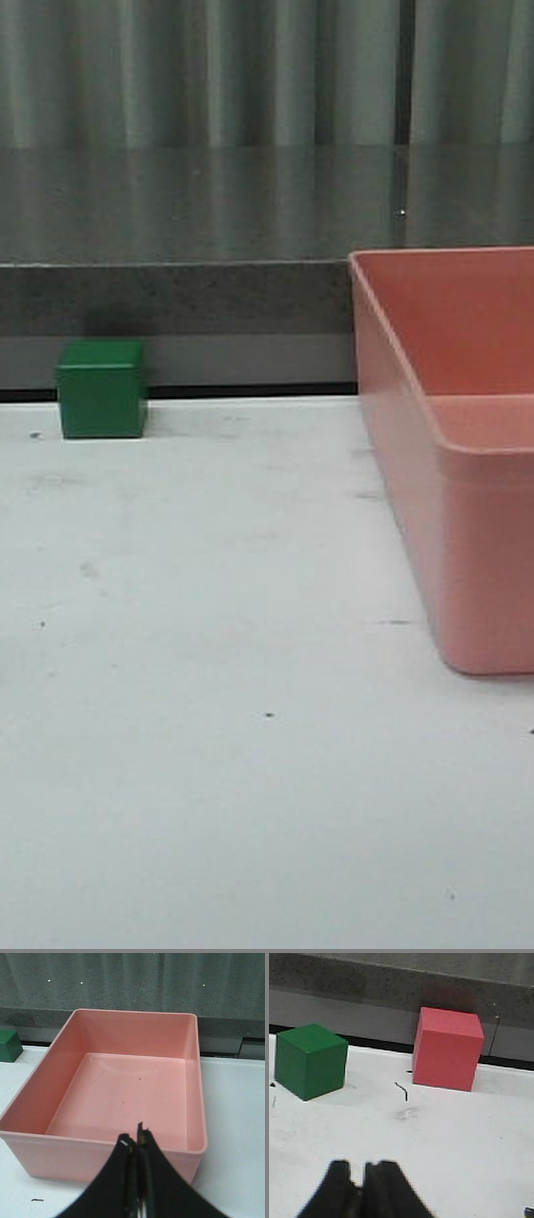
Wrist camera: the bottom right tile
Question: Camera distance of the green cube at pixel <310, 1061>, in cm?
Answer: ~44.1 cm

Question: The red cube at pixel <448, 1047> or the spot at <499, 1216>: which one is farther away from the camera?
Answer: the red cube at pixel <448, 1047>

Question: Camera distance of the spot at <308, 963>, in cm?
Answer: ~53.0 cm

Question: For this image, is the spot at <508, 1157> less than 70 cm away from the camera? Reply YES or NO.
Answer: YES

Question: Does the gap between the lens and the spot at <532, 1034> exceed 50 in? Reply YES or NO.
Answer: NO

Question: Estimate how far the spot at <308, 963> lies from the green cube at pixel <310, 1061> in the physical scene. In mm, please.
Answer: ~140 mm

